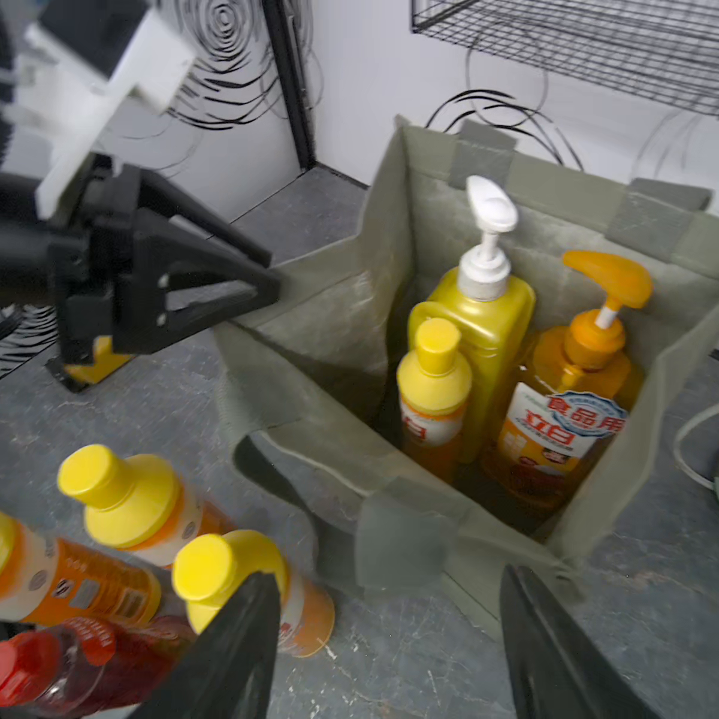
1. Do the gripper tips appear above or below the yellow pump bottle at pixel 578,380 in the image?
below
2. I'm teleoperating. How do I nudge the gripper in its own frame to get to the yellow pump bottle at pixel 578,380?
right by 5.2 in, down by 2.1 in and forward by 7.3 in
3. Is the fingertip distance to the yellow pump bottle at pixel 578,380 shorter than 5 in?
no
